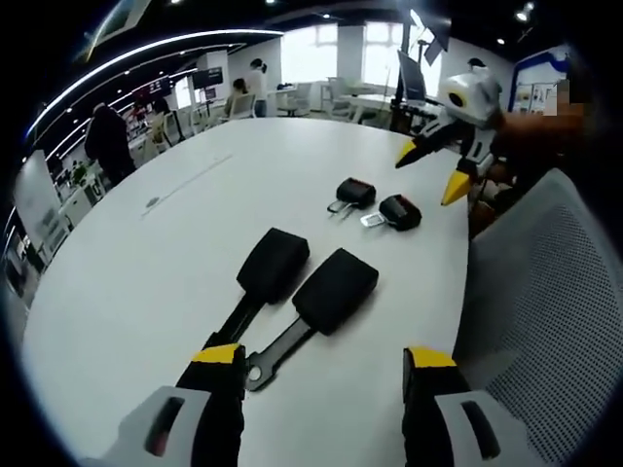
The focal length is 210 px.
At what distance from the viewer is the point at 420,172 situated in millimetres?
391

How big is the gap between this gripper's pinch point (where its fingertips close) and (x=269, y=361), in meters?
0.079

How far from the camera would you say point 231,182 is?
0.368 meters

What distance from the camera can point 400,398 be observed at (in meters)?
0.135

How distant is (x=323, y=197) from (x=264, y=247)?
149 mm

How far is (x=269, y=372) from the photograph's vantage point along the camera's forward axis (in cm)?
15.2

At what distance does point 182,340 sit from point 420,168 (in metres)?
0.519

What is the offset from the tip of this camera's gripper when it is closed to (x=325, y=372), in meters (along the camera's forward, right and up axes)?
(0.041, 0.001, -0.051)

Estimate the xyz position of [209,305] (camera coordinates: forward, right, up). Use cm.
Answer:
(19.9, -12.2, -6.4)

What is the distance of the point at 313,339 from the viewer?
178 mm

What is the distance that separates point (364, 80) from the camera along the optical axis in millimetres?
2975

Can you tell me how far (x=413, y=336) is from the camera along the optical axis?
0.174m

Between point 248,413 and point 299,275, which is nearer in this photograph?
point 248,413

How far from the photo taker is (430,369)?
0.238 ft

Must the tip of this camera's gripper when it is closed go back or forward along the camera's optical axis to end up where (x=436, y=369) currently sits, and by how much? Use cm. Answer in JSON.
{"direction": "back", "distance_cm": 4.4}

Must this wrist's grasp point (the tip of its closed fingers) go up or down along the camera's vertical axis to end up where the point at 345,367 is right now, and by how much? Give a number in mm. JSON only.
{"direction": "down", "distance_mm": 48}

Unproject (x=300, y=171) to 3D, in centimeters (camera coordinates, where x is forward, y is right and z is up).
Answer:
(38.3, -3.9, 14.7)

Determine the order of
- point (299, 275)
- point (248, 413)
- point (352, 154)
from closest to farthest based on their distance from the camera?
point (248, 413) → point (299, 275) → point (352, 154)

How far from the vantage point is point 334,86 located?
86.41 inches

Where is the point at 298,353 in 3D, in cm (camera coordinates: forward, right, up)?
(16.9, -2.0, -9.7)

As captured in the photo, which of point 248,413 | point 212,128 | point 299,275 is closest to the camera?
point 248,413

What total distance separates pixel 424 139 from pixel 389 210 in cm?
12.2

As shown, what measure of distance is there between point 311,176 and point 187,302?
292 millimetres

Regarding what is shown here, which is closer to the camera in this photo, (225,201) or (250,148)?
(225,201)

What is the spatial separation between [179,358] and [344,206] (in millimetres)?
293

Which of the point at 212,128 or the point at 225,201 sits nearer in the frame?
the point at 225,201

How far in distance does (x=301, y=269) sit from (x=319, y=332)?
0.076 m
